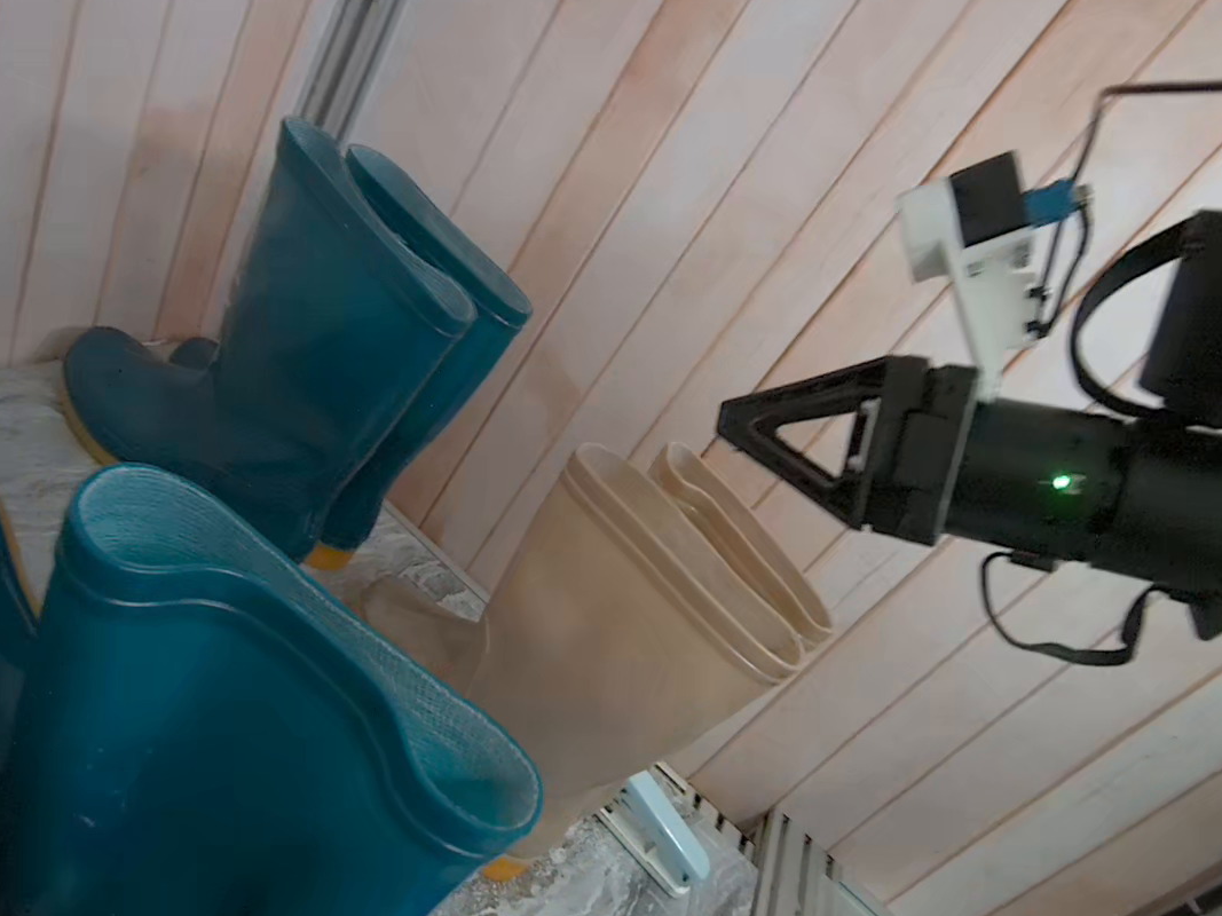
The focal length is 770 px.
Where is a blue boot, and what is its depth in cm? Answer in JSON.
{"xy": [252, 792], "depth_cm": 24.2}
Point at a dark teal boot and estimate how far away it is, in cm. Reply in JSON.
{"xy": [344, 321], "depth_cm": 46.3}
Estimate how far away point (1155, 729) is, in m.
0.649
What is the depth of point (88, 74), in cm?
50.6
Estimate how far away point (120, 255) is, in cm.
61.6
